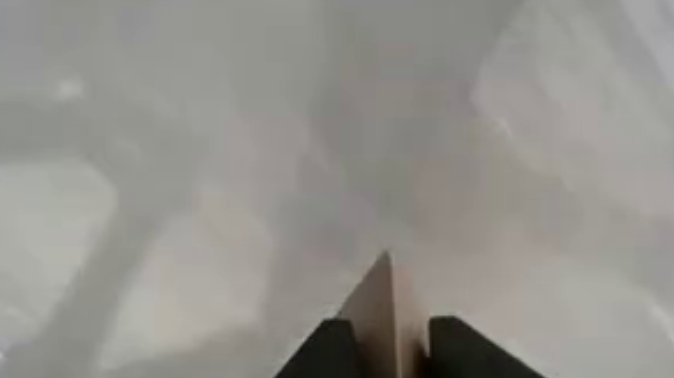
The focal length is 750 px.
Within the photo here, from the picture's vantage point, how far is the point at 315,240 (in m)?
0.15

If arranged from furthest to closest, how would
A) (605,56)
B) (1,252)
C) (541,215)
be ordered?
(1,252) > (541,215) > (605,56)

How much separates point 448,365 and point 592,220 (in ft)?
0.20

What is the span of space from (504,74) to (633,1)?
0.83 inches

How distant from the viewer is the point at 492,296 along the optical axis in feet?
0.51

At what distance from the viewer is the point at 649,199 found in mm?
132

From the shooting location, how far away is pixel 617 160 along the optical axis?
0.415ft

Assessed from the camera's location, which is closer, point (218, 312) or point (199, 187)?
point (199, 187)

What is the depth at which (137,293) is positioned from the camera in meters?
0.18

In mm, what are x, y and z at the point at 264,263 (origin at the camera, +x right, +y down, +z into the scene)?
(-16, 16, 160)

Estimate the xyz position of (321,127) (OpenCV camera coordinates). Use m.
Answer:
(-0.003, -0.010, 0.130)

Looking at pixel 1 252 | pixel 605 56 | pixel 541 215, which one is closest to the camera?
pixel 605 56

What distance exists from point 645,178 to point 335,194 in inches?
2.16

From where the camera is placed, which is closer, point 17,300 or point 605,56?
point 605,56

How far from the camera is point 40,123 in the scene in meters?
0.14

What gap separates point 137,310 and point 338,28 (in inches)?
3.82

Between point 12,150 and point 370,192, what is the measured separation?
0.233ft

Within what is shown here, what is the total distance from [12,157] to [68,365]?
8.0cm

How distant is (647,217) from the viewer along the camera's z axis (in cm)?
13.5

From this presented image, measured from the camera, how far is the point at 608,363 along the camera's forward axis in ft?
0.55

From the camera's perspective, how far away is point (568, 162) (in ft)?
0.42

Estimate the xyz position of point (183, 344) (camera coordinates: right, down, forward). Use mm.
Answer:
(-39, 40, 189)

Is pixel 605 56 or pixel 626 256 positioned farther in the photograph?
pixel 626 256
